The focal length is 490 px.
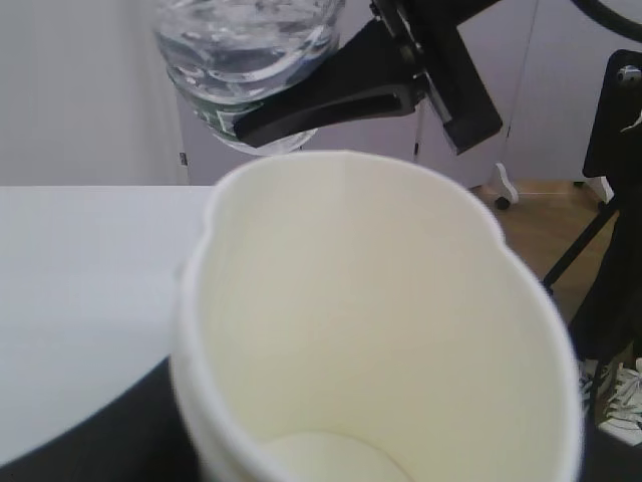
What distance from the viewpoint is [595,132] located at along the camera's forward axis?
1.18 meters

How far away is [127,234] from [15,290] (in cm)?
9.5

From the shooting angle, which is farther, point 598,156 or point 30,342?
point 598,156

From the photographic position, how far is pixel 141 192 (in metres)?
0.49

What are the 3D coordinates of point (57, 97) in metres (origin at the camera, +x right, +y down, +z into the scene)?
(-0.448, -0.215, 0.845)

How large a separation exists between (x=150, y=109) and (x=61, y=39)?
0.37 meters

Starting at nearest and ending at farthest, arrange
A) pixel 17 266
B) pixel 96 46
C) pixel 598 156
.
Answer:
pixel 17 266 → pixel 96 46 → pixel 598 156

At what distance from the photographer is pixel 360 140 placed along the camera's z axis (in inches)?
60.90

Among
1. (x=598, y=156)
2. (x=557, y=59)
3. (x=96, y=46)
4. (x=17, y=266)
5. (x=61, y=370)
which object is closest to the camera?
(x=61, y=370)

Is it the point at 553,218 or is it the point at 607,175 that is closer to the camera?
the point at 607,175

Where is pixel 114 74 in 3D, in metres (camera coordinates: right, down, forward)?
(-0.428, -0.310, 1.030)

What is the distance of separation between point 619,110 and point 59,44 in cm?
115.5

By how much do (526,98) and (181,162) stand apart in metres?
1.08

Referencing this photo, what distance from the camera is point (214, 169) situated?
150.5cm

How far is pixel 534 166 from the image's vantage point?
5.644 ft

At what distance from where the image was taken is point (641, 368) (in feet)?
2.45

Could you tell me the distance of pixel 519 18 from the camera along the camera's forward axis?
1.44 m

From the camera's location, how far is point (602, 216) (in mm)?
1243

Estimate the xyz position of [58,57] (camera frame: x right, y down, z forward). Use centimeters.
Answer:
(-44.3, -28.1, 83.9)

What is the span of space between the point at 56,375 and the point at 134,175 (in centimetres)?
92.1

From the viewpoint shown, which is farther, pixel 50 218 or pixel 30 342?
pixel 50 218

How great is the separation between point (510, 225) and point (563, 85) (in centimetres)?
46.5

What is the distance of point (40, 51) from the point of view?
2.595 ft
